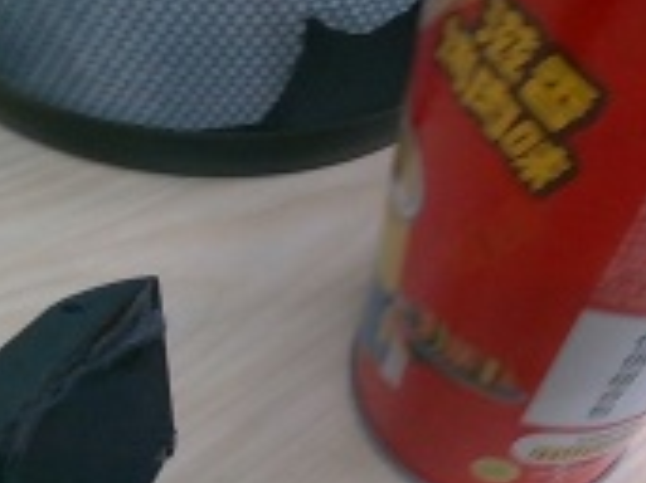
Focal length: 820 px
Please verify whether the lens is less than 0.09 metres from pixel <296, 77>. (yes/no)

no

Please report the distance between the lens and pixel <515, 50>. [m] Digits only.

0.096

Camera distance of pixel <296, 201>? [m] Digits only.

0.228

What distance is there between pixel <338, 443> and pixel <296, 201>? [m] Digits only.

0.073

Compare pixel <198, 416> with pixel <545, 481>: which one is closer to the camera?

pixel <545, 481>

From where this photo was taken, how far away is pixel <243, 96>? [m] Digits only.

0.208

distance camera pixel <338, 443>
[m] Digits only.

0.183

